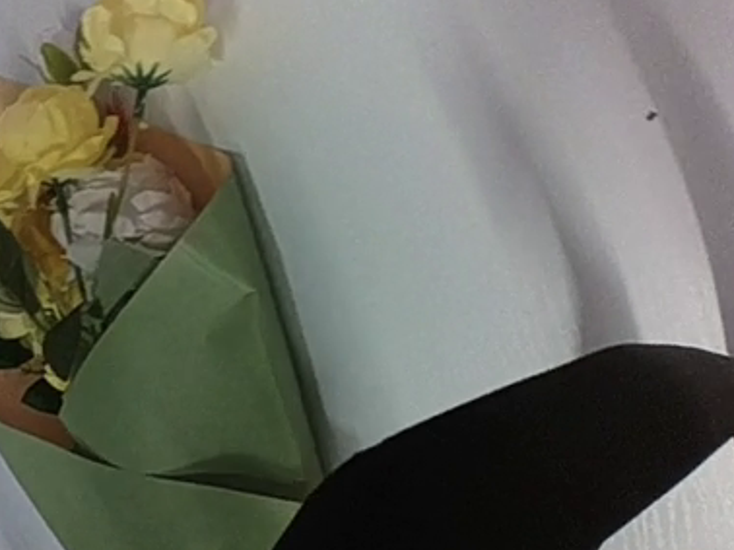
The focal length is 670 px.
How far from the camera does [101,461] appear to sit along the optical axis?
1.016ft

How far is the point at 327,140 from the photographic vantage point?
9.74 inches

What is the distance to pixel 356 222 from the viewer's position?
0.252 meters

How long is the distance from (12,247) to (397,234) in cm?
16.3

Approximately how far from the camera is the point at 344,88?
0.237m

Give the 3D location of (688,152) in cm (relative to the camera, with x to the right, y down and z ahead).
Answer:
(9.5, -3.6, 18.1)

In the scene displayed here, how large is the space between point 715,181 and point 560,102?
53 mm

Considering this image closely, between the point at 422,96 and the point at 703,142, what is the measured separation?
9.3cm

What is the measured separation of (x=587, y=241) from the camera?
0.206 metres

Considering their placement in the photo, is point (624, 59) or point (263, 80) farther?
point (263, 80)

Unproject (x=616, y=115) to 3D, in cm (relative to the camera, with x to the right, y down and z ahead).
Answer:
(7.6, -4.8, 18.9)

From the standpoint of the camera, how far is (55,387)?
0.335 meters

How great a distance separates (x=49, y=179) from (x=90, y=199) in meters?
0.019

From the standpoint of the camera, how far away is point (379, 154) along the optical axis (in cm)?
23.8

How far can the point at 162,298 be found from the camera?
0.261 metres

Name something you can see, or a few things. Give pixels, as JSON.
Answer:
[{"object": "ribbon", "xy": [484, 517]}]

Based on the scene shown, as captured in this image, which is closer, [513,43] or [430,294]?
[513,43]

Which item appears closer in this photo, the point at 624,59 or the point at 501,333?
the point at 624,59
